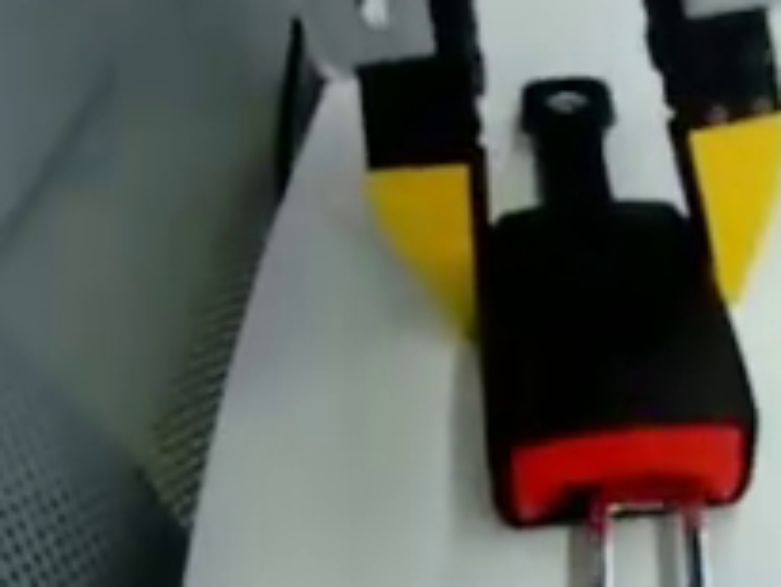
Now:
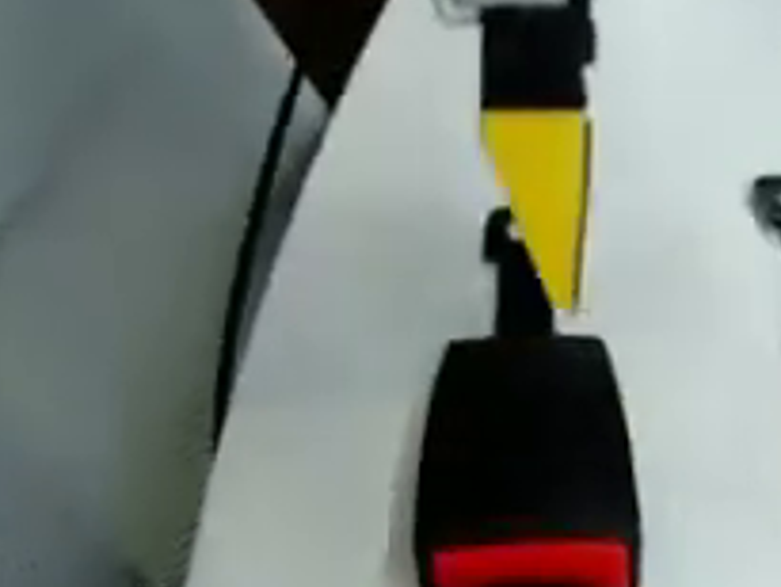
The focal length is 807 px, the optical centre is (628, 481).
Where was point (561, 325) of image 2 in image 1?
[620, 191]
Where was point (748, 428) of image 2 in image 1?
out of view
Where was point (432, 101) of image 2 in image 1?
hidden
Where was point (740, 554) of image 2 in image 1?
out of view
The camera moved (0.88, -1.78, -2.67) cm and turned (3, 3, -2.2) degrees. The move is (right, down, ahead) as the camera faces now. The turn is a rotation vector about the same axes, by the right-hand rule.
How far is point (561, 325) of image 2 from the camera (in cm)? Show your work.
Match in image 1: (620, 191)
Lens distortion: too large to triangulate
Depth by eye ≈ 24.4 cm
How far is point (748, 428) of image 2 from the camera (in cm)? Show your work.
Match in image 1: out of view, so can't triangulate
Depth by eye ≈ 22.6 cm
